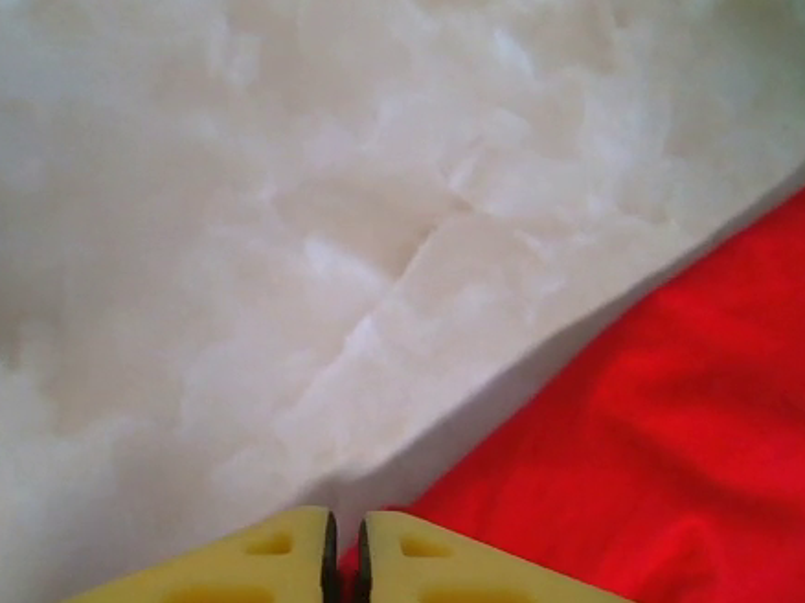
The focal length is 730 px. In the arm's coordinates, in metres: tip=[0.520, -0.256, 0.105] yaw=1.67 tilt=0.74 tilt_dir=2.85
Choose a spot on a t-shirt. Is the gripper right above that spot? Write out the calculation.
T-shirt: at (723, 460)
Where the gripper would land: (232, 498)
Error right in the image ≈ 0.138 m
Error up in the image ≈ 0.008 m
Image right, in the arm's axes = (cos(yaw), sin(yaw)) = (cos(1.67), sin(1.67)) = (-0.099, 0.995)
Image up, in the arm's axes = (-sin(yaw), cos(yaw)) = (-0.995, -0.099)
Move = error right * image right + error up * image up = 0.138 * (-0.099, 0.995) + 0.008 * (-0.995, -0.099) = (-0.022, 0.137) m
Target = tip + move = (0.520, -0.256) + (-0.022, 0.137) = (0.498, -0.119) m
Length of the move = sqrt((-0.022)^2 + 0.137^2) = 0.139 m
Lined up (within 0.02 m)? 0.139 >= 0.02, so no
